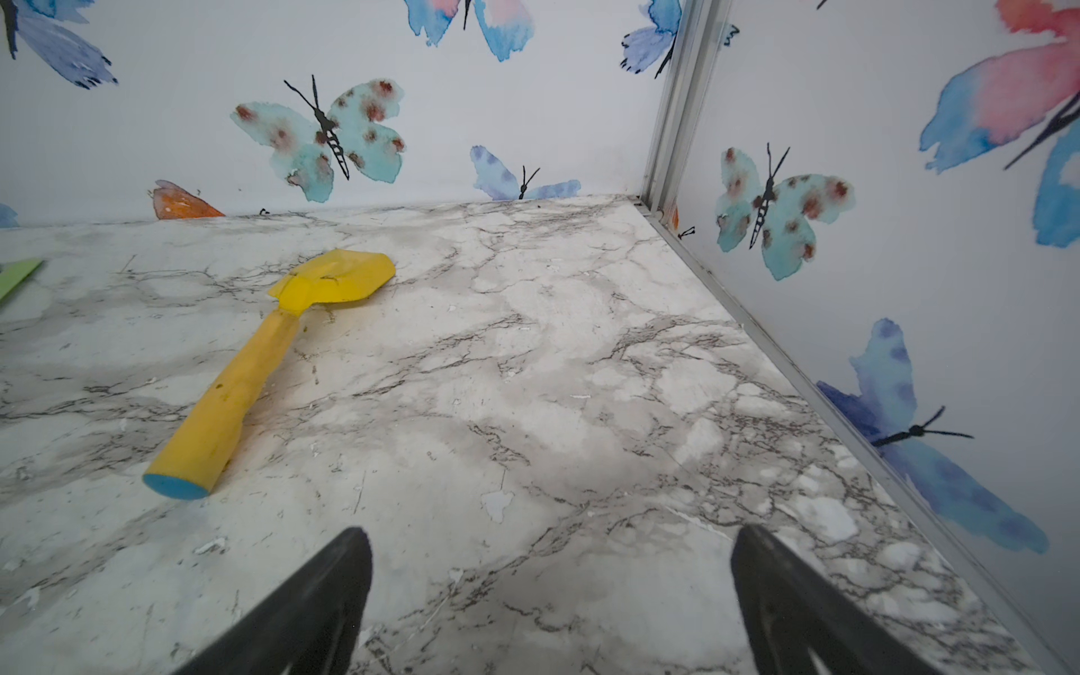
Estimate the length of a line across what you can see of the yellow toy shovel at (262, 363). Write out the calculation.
Physical size ≈ 18.5 cm
Edge pixels: (155, 491), (358, 251)
Size in the image = √((358 − 155)² + (491 − 251)²) = 314 px
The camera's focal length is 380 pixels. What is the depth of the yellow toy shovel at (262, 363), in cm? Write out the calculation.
Distance from the camera = focal length × physical size ÷ size in the image = 380 × 18.5 ÷ 314 = 22.4 cm
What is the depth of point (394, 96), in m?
0.370
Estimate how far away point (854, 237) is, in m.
0.290
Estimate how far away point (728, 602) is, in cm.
16.9
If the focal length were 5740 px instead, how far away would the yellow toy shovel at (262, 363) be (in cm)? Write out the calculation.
Distance from the camera = focal length × physical size ÷ size in the image = 5740 × 18.5 ÷ 314 = 338.2 cm
